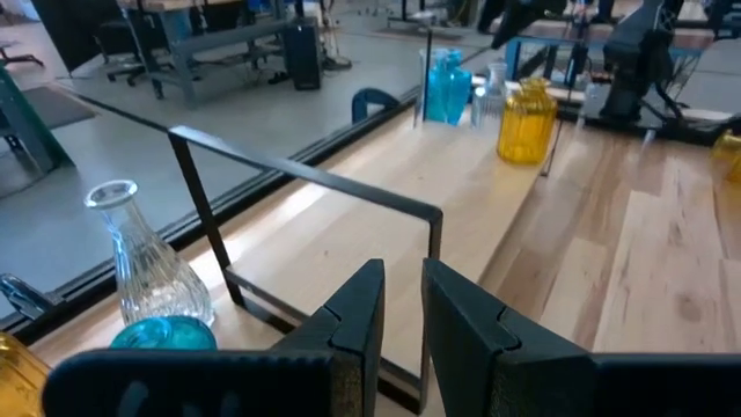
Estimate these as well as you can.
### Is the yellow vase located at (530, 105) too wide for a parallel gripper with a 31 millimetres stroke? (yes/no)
yes

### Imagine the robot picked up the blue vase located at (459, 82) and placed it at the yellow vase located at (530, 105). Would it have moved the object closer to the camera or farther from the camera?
closer

